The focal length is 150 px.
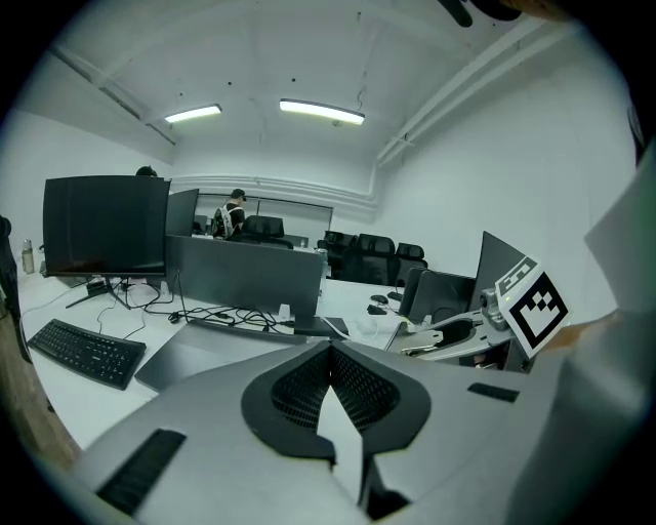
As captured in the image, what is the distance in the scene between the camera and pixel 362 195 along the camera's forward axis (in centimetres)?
283.7

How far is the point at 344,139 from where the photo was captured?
2.654 m

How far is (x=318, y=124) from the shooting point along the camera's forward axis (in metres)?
2.335

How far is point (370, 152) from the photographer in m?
2.809

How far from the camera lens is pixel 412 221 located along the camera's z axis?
6.961ft

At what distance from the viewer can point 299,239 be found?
3.264 meters

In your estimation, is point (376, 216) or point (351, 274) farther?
point (376, 216)

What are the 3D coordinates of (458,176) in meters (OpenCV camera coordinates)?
(1.497, -0.999, 1.295)

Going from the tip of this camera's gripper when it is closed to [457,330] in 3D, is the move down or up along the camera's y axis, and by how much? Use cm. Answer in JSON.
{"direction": "down", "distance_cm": 4.5}

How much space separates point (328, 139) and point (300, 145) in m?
0.589

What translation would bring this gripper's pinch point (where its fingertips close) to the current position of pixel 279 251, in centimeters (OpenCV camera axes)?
(-16.5, -9.5, 38.2)

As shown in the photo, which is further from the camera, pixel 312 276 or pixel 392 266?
pixel 392 266

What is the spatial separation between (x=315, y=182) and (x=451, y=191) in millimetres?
2253

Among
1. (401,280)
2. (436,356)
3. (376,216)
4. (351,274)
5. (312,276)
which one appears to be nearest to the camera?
(436,356)

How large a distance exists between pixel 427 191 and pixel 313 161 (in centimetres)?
224.3

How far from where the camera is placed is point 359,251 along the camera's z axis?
1.255 meters

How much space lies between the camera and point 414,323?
0.604 meters

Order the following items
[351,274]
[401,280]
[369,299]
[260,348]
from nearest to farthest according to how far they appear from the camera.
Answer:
[260,348] < [369,299] < [351,274] < [401,280]

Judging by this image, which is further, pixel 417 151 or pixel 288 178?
pixel 288 178

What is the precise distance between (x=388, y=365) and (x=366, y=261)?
123.4cm

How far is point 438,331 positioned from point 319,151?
356.3 cm

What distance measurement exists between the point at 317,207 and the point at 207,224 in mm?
2689

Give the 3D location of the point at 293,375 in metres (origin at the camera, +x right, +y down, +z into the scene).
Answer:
(-0.017, 0.058, 0.069)

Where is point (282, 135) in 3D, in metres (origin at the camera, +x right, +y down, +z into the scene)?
(-0.940, -2.718, 2.627)

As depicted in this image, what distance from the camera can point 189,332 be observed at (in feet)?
1.006

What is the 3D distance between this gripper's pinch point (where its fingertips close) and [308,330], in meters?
0.391

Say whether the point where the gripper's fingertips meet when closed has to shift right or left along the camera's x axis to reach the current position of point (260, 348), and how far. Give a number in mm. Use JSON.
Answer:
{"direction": "left", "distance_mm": 173}
